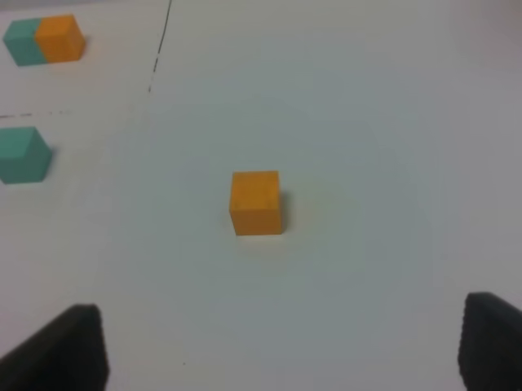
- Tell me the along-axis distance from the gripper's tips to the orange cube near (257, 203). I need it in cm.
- 27.3 cm
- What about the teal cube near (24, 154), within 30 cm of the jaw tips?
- nope
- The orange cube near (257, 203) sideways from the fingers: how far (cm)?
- left 0.5 cm
